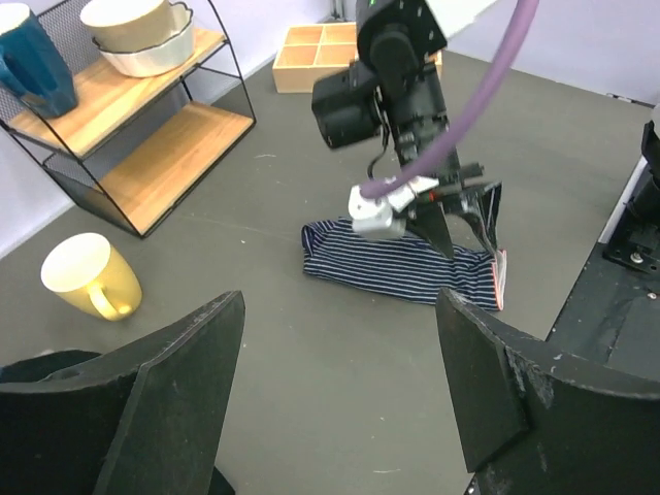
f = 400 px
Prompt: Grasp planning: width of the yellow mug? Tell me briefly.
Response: 7.7 cm

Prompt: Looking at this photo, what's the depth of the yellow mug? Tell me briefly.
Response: Roughly 46.5 cm.

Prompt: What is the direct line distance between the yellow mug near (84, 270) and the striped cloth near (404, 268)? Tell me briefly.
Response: Estimated: 38.5 cm.

